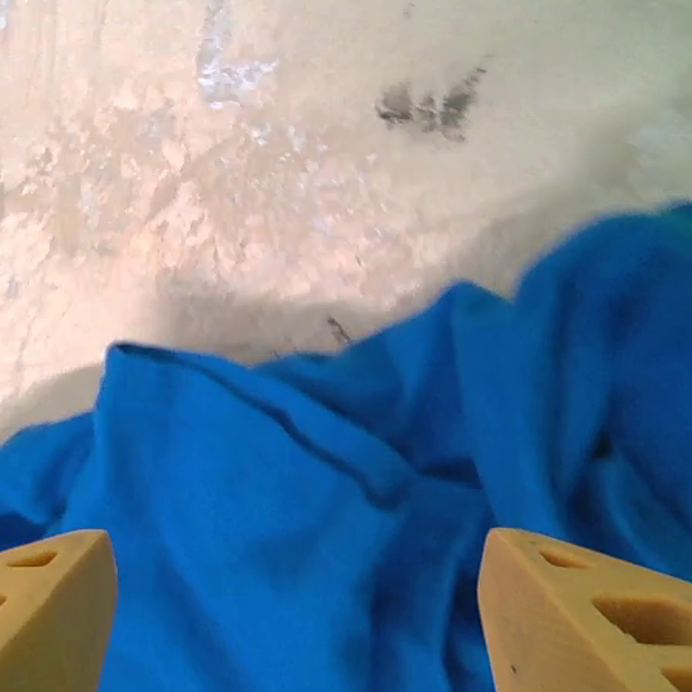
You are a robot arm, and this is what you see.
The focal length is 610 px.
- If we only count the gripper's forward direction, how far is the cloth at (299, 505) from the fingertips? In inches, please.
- 2.6 in
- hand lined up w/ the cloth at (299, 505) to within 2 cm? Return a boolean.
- false
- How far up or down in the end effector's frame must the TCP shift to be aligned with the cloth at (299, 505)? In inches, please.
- down: 1.9 in
